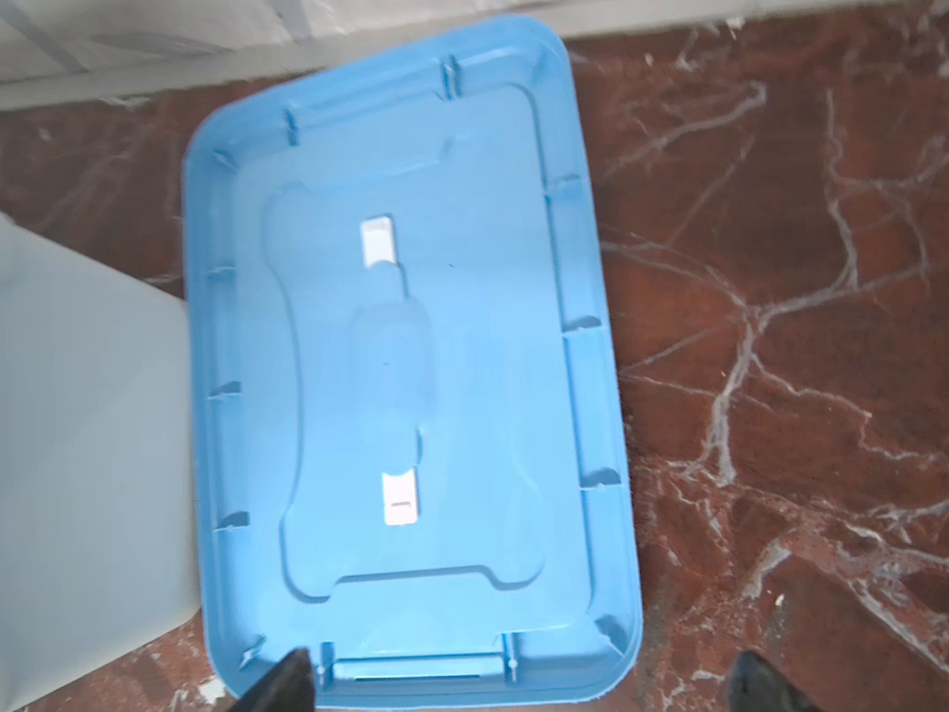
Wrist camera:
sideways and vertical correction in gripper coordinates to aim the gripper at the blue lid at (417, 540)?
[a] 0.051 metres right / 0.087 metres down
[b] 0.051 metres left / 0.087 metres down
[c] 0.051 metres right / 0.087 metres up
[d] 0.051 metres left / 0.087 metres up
b
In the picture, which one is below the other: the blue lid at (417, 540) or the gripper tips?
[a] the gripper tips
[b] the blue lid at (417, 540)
a
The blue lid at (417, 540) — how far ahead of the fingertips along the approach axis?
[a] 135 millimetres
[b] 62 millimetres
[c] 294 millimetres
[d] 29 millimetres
a
